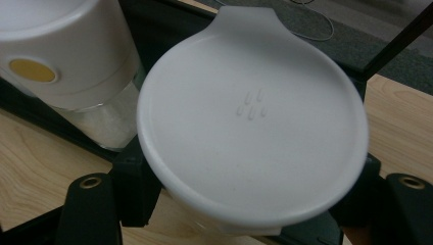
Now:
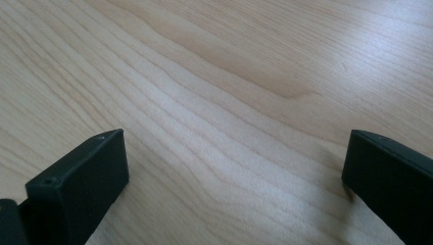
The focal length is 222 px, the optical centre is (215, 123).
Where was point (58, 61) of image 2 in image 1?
out of view
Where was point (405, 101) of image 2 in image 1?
out of view
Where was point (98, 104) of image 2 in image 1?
out of view
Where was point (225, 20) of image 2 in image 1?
out of view
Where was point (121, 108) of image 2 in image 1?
out of view
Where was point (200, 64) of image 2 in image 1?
out of view
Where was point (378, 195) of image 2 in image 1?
on the gripper
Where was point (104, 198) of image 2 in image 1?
on the gripper
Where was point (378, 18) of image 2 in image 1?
out of view
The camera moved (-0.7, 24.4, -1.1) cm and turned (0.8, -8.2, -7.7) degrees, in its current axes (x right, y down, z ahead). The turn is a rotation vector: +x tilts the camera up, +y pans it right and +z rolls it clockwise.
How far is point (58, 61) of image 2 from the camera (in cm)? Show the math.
In image 1: out of view, so can't triangulate
Depth by eye ≈ 12.5 cm
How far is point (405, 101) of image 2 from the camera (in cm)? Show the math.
In image 1: out of view, so can't triangulate
Depth by eye ≈ 11.2 cm
